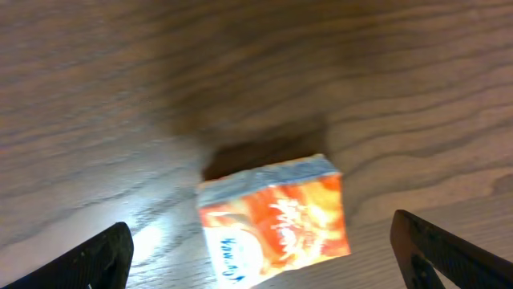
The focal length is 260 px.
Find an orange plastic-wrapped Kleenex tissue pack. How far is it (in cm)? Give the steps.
Location: (271, 213)
Edge pixels: (206, 239), (341, 206)
Size in the image = √((341 − 206)² + (239 − 206)²) = 139 px
Real size ≈ 6.7 cm
Depth = focal length × real size / size in the image = 260 × 6.7 / 139 = 12.5 cm
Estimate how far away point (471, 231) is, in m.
0.182
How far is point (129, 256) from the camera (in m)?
0.094
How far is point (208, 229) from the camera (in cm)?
11.8
